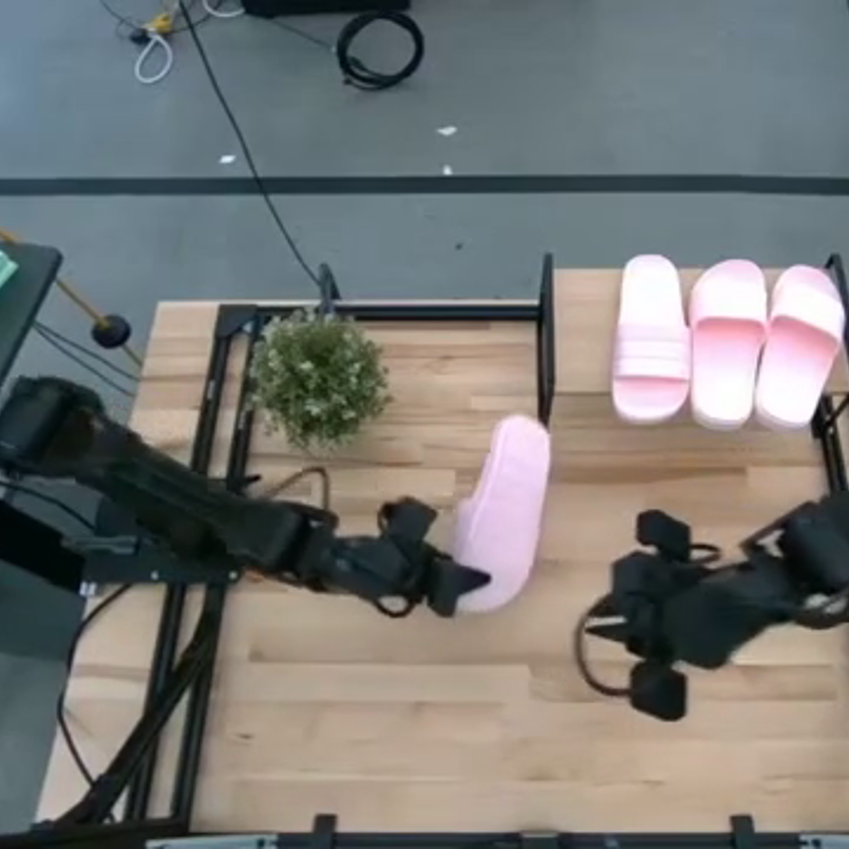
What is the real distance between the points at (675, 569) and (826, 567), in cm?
13.0
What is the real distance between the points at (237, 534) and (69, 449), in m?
0.175
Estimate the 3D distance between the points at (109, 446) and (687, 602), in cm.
51.6
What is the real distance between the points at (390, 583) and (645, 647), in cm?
29.0
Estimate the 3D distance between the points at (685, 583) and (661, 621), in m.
0.054
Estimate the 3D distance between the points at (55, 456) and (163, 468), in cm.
10.3
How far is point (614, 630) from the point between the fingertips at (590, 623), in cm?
4.5
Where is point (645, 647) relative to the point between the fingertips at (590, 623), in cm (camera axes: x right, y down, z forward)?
4.3, 0.2, -7.2
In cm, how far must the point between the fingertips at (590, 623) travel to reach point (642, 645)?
8.4
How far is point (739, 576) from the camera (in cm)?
58.1
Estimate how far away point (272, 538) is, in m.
0.756
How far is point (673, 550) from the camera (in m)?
0.710
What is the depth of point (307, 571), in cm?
75.0
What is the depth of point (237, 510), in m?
0.741
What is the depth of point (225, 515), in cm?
73.3
